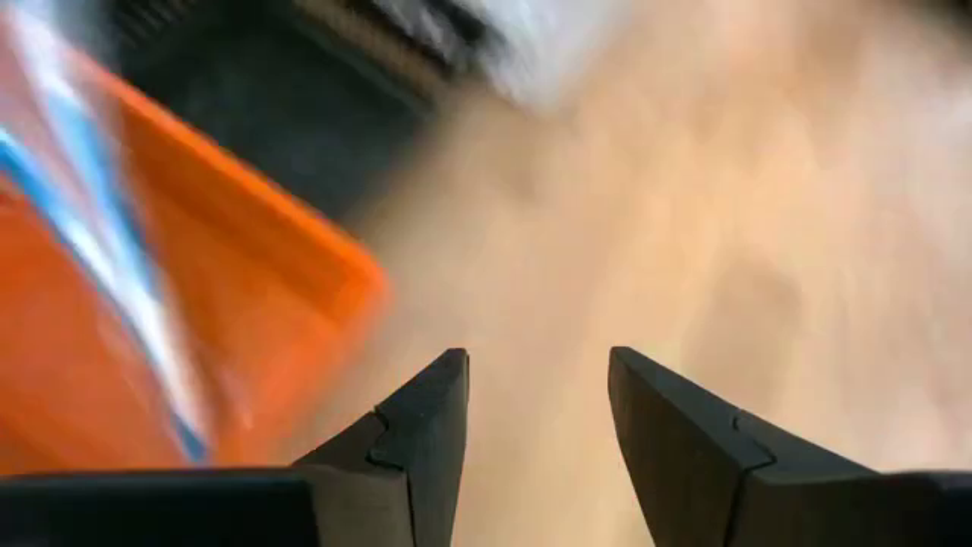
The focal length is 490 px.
Query: In the wrist view, how should the gripper be shifted to sit in line with the blue-and-white wrapped toothbrush seen at 105,260? Answer in a sentence.
Result: The horizontal and vertical correction to target the blue-and-white wrapped toothbrush seen at 105,260 is 13.1 centimetres to the left and 0.8 centimetres up.
Query: hand lined up w/ the orange plastic bin seen at 228,289 to within 5 centimetres?
Result: nope
Query: Side of the black bin seen at 289,99 with respect to the end effector: left or right? Answer in a sentence.
Result: To bring the tool in line with the black bin seen at 289,99, nudge it left.
Query: What's the remaining forward stroke to the black bin seen at 289,99? Answer in a sentence.
Result: The fingertips would draw even with the black bin seen at 289,99 after a forward move of 13.9 centimetres.
Query: Please report the distance between the lens and the orange plastic bin seen at 228,289. Answer in a sentence.
Result: From the lens, the orange plastic bin seen at 228,289 is about 18.6 centimetres away.
Query: How far forward, along the gripper's axis, is the blue-and-white wrapped toothbrush seen at 105,260 from the tips of the jaws? Answer in a sentence.
Result: The along-axis distance from the fingertips to the blue-and-white wrapped toothbrush seen at 105,260 works out to 4.8 centimetres.
